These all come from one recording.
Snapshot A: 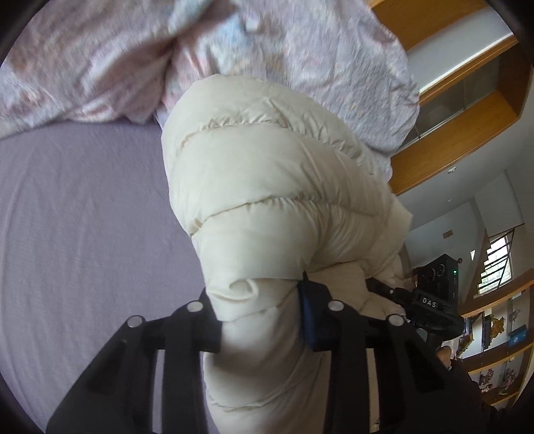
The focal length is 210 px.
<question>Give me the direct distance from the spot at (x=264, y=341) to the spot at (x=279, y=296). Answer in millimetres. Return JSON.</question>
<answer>{"answer_mm": 21}</answer>
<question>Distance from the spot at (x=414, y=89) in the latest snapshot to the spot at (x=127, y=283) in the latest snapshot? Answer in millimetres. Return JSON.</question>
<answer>{"answer_mm": 565}</answer>
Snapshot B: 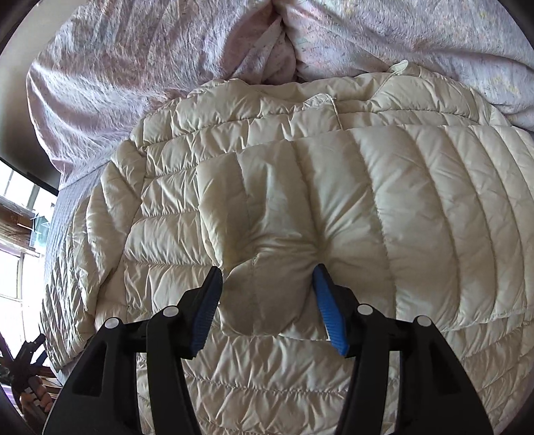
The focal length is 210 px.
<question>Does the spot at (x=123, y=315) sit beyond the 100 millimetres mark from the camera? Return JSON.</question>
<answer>{"answer": true}</answer>
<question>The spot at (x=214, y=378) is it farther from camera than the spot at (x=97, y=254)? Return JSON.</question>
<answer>{"answer": false}</answer>
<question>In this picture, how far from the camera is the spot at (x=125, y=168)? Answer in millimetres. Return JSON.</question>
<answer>{"answer_mm": 217}</answer>
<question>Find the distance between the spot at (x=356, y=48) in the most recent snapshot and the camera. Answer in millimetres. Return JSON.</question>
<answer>{"answer_mm": 151}</answer>
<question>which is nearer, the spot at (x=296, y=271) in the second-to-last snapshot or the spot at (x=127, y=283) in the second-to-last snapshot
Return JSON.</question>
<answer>{"answer": "spot at (x=296, y=271) in the second-to-last snapshot"}</answer>
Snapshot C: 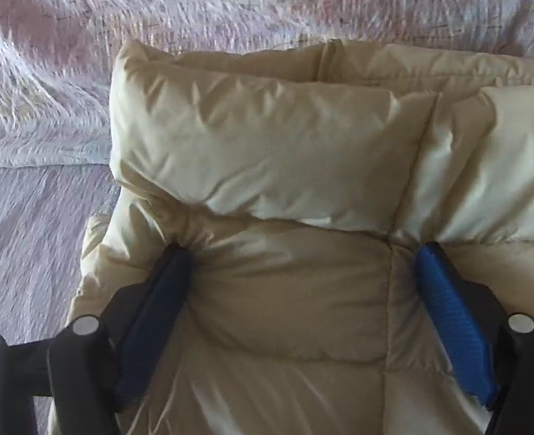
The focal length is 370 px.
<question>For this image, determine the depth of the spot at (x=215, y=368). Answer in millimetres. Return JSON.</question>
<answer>{"answer_mm": 109}</answer>
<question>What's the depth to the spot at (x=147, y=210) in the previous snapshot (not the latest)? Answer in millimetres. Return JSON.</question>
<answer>{"answer_mm": 201}</answer>
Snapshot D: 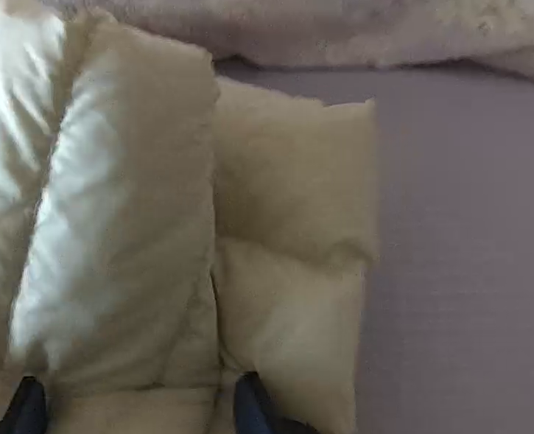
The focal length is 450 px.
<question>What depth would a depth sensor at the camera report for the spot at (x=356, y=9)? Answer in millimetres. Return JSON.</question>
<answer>{"answer_mm": 188}</answer>
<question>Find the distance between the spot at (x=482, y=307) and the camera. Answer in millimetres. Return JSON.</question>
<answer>{"answer_mm": 138}</answer>
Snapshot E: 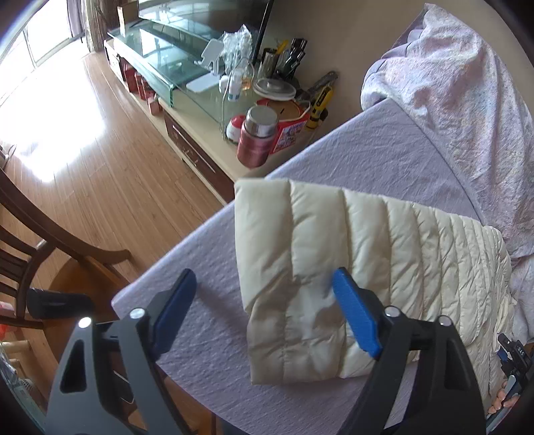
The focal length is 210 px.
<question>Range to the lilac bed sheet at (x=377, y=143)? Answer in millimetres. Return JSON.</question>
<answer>{"answer_mm": 213}</answer>
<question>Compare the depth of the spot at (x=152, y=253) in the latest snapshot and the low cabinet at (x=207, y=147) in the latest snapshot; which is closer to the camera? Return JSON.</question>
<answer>{"answer": "low cabinet at (x=207, y=147) in the latest snapshot"}</answer>
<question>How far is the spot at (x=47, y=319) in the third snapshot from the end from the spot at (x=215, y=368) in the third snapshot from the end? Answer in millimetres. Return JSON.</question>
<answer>{"answer_mm": 116}</answer>
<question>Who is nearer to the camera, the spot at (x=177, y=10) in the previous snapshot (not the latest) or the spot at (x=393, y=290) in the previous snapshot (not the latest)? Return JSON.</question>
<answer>{"answer": "spot at (x=393, y=290) in the previous snapshot (not the latest)"}</answer>
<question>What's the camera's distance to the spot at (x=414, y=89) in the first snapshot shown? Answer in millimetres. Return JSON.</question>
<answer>{"answer_mm": 285}</answer>
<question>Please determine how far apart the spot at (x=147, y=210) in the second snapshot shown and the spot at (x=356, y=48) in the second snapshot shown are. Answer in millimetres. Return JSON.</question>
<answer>{"answer_mm": 285}</answer>
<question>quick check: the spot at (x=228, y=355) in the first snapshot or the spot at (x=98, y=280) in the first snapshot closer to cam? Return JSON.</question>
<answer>{"answer": "spot at (x=228, y=355) in the first snapshot"}</answer>
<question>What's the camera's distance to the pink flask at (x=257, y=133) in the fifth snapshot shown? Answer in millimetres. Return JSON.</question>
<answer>{"answer_mm": 484}</answer>
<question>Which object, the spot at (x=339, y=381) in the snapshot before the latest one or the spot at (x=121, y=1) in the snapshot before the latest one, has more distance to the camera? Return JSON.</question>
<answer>{"answer": "spot at (x=121, y=1) in the snapshot before the latest one"}</answer>
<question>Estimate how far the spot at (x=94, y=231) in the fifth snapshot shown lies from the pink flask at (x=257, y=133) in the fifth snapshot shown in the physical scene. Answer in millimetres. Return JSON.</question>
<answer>{"answer_mm": 904}</answer>
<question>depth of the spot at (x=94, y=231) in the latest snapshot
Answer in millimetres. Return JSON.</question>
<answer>{"answer_mm": 745}</answer>
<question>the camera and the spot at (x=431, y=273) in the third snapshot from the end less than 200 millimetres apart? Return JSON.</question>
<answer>{"answer": true}</answer>
